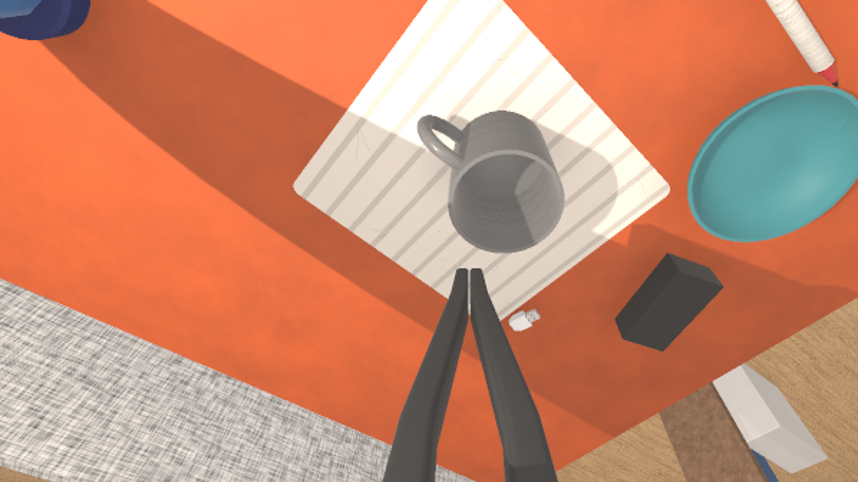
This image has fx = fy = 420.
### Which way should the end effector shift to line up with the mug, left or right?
Right, judging by the image.

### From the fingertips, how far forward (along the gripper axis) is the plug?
About 18.6 cm along the axis.

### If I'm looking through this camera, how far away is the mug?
It's 37.0 cm away.

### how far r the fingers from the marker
The fingertips are 30.2 cm from the marker.

